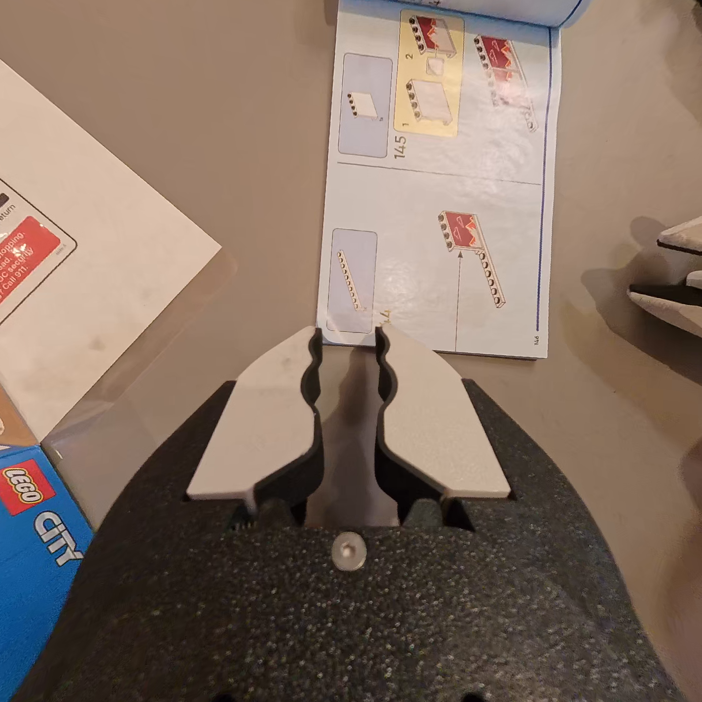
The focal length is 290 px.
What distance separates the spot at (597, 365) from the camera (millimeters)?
170 mm.
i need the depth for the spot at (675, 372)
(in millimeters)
174 mm.
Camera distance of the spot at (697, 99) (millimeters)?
180 mm.
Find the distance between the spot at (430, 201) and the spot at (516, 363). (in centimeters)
10.2 cm.
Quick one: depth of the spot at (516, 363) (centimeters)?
16.6 cm.
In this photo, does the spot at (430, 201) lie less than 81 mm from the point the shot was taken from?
No.
